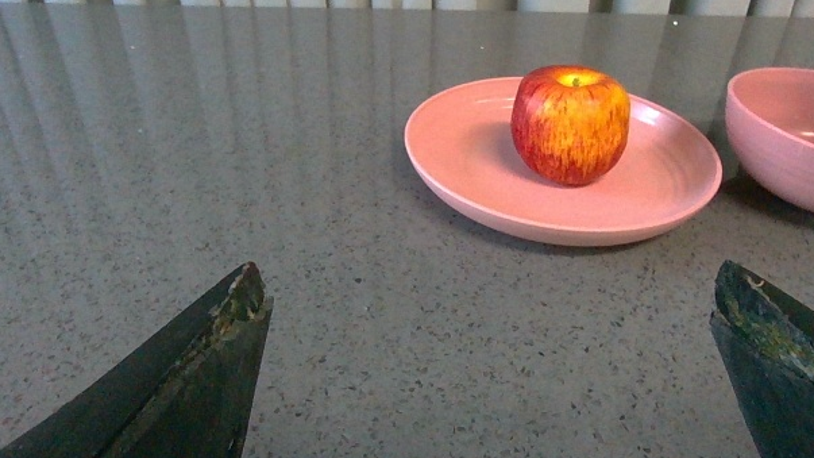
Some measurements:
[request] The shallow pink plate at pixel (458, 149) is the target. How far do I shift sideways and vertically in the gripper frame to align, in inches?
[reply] It's 0.4 inches right and 4.4 inches down.
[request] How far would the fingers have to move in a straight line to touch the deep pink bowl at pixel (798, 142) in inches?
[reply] 9.8 inches away.
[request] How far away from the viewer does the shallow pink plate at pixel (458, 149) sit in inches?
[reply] About 14.6 inches.
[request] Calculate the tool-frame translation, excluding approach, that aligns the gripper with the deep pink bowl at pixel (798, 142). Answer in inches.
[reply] Move 7.1 inches right and 2.4 inches down.
